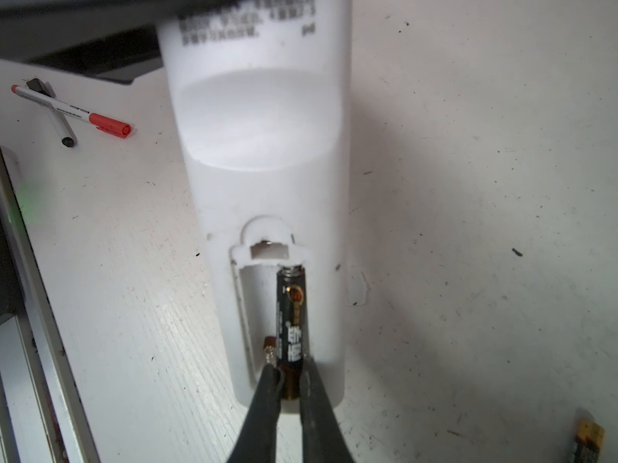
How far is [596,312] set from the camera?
202 mm

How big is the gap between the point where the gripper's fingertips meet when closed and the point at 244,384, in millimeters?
17

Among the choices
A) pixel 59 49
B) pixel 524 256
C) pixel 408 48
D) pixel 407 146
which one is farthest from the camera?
pixel 408 48

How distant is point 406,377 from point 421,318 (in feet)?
0.131

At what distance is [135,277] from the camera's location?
211 mm

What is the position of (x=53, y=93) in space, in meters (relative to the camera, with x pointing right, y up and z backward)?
(-0.298, 0.151, -0.278)

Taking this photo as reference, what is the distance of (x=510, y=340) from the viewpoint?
0.643ft

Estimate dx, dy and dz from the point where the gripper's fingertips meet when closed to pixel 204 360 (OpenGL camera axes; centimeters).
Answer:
(-7.1, -4.1, -9.6)

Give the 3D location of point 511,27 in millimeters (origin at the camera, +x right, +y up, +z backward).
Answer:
(219, 208, -297)

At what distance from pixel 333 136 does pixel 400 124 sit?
0.217 metres

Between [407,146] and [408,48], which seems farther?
[408,48]

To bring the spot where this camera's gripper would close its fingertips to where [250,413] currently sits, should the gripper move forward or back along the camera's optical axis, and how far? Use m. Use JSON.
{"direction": "back", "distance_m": 0.025}

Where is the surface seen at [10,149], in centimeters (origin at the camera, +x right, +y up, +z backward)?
(-32.2, 8.2, -25.4)

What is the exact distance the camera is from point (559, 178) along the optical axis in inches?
9.33

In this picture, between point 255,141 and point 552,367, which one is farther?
point 552,367

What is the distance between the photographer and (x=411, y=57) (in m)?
0.286

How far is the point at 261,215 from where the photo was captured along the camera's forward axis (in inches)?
2.94

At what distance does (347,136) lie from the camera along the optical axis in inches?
2.84

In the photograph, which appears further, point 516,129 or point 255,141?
point 516,129

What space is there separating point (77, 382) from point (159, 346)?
6.5cm

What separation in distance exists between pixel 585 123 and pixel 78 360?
0.473 m

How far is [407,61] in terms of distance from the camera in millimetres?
284

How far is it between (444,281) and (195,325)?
195 mm

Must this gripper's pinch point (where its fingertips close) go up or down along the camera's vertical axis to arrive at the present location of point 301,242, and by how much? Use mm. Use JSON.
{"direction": "up", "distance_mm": 46}

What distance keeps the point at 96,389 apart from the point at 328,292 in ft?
0.704

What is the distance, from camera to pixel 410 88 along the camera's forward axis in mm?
272

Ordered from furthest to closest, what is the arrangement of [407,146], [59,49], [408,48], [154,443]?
[408,48], [407,146], [154,443], [59,49]
